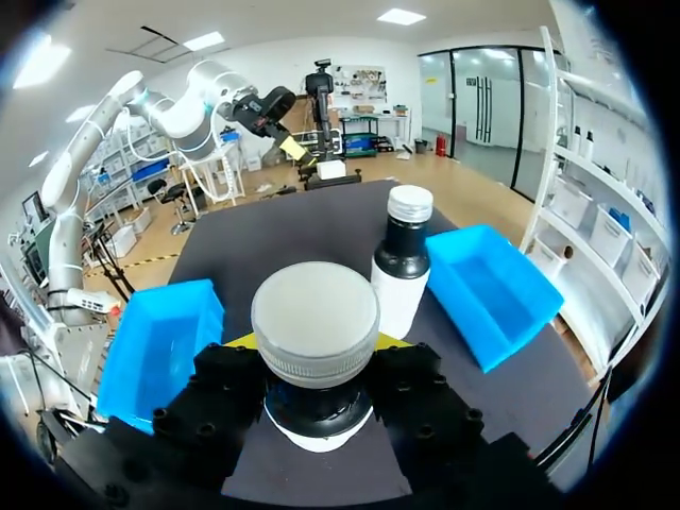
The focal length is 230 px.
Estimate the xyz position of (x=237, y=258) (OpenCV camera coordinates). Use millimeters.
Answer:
(-190, 21, 449)

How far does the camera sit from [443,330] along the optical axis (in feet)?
0.904

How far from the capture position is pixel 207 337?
0.237m

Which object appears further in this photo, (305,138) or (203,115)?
(305,138)

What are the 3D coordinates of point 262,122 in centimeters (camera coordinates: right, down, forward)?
(-11.1, -21.7, 33.2)

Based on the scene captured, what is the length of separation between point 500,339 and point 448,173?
11.171 ft

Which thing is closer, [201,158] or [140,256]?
[201,158]

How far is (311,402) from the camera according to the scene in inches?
2.98

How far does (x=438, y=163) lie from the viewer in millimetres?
3306

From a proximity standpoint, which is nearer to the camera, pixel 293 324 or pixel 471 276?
pixel 293 324

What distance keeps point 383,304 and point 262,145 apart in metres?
4.172

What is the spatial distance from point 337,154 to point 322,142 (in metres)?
1.169

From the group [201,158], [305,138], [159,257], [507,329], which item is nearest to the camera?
[507,329]

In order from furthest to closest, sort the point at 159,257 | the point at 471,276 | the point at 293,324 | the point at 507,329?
the point at 159,257 > the point at 471,276 > the point at 507,329 > the point at 293,324

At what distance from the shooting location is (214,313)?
284mm

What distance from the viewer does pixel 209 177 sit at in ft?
8.192

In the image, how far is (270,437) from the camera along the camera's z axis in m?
0.180

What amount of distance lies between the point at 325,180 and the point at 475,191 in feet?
6.352

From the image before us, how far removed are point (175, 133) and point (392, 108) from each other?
15.566ft

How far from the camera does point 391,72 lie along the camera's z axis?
3.416 m

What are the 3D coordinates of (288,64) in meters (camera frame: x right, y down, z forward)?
(-0.698, -3.309, 2.979)

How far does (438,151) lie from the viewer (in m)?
3.694

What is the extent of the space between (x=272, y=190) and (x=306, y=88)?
4.462 ft
